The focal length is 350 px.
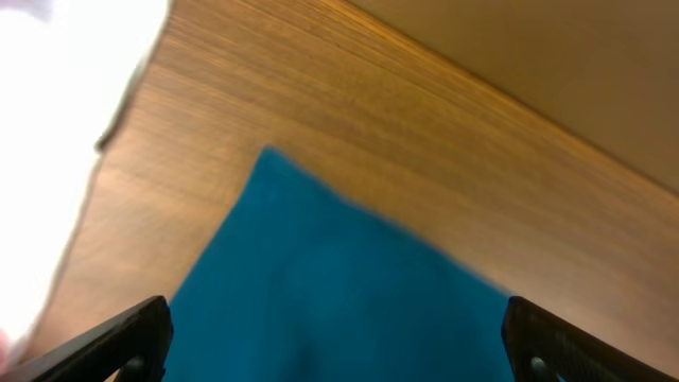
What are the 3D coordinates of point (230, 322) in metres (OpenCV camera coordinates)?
(-0.065, 0.078, 0.205)

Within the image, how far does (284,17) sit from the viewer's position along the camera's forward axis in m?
0.239

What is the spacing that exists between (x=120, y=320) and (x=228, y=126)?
0.529ft

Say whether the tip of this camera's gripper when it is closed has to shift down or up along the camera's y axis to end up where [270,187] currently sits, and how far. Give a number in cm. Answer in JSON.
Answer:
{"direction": "up", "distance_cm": 3.7}

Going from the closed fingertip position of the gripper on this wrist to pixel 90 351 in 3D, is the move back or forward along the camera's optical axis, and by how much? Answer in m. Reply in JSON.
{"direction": "back", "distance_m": 0.030}

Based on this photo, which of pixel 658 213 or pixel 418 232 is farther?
pixel 658 213

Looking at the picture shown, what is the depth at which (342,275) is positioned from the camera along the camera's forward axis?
0.744 feet

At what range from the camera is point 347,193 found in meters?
0.235

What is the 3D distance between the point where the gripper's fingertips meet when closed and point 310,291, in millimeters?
129

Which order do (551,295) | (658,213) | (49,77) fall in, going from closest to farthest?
(49,77)
(551,295)
(658,213)

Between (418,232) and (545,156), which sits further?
(545,156)

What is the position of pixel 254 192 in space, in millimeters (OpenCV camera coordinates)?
(-54, 0, 219)

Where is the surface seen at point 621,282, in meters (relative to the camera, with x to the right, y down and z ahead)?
(0.240, 0.077, 0.289)

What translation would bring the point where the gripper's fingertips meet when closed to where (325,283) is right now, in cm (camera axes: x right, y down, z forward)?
(-0.8, 2.6, 12.8)

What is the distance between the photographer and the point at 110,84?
20.0 cm

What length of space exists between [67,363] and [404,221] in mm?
206

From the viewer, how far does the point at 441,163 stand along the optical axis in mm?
257

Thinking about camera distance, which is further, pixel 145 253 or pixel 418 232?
pixel 418 232

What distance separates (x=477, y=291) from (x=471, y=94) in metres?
0.151

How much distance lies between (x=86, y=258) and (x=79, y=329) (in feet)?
0.125

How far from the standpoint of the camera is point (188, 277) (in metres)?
0.202

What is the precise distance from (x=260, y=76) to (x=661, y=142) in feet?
0.981

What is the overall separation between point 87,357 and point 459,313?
232mm

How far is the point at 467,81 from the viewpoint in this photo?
10.71 inches

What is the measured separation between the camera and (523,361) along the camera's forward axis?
0.280 ft

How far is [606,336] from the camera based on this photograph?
0.278 metres

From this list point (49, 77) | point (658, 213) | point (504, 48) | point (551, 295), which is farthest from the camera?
point (658, 213)
